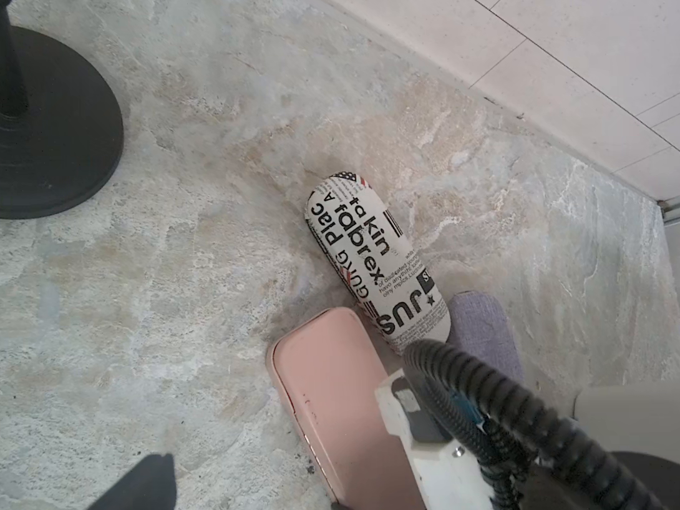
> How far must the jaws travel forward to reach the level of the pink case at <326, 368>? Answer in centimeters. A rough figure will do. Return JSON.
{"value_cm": 15}
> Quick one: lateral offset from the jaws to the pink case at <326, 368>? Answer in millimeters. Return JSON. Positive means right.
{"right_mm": -18}
